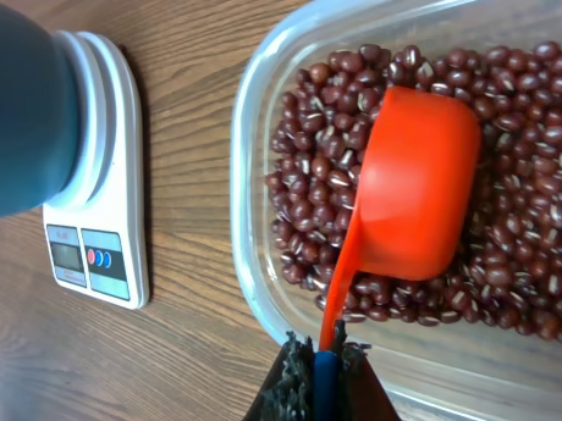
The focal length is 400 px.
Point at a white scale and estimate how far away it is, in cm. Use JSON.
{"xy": [94, 214], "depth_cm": 31.5}
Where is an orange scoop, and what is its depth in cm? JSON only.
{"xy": [425, 136], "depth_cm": 10.8}
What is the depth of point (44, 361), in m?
0.45
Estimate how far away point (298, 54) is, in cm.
12.9
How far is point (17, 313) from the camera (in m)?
0.50
